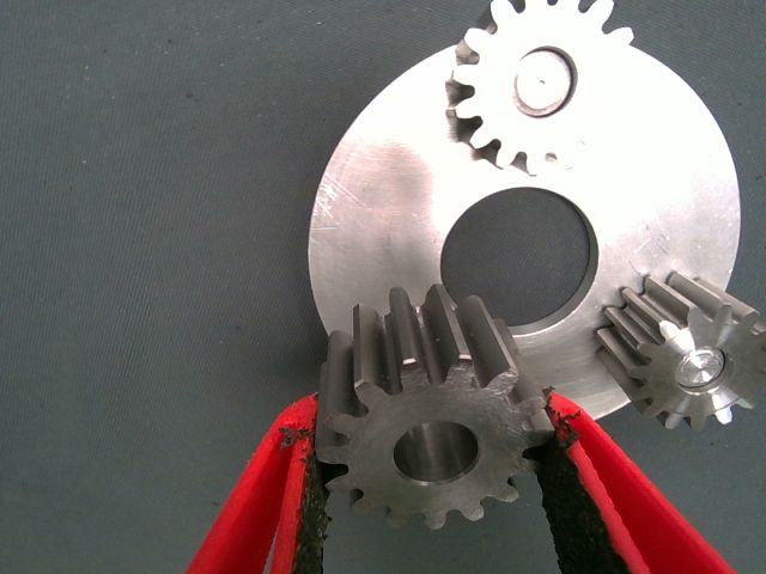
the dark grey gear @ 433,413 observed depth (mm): 77
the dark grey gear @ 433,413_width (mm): 36
